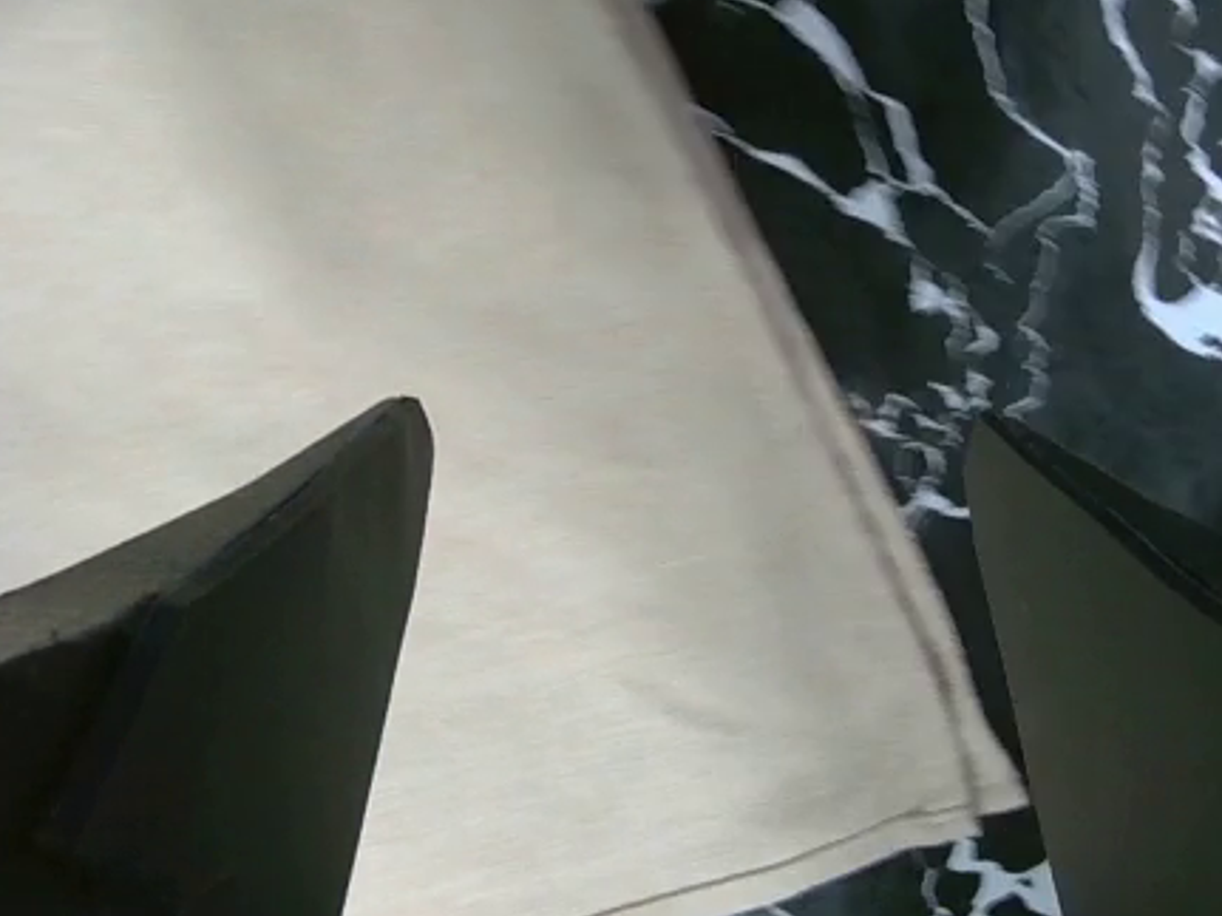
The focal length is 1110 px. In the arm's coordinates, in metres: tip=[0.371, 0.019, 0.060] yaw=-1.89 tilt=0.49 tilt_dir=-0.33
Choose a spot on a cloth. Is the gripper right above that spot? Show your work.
Cloth: at (313, 129)
Where the gripper would land: (689, 292)
Offset right in the picture ≈ -0.063 m
Offset up in the picture ≈ 0.031 m
Picture right, in the arm's axes = (cos(yaw), sin(yaw)) = (cos(-1.89), sin(-1.89)) = (-0.314, -0.949)
Picture up, in the arm's axes = (-sin(yaw), cos(yaw)) = (0.949, -0.314)
Move = offset right × picture right + offset up × picture up = -0.063 × (-0.314, -0.949) + 0.031 × (0.949, -0.314) = (0.049, 0.050) m
Target = tip + move = (0.371, 0.019) + (0.049, 0.050) = (0.420, 0.069) m
Length of the move = √(0.049² + 0.050²) = 0.070 m
Lined up (within 0.02 m)? 0.070 ≥ 0.02, so no
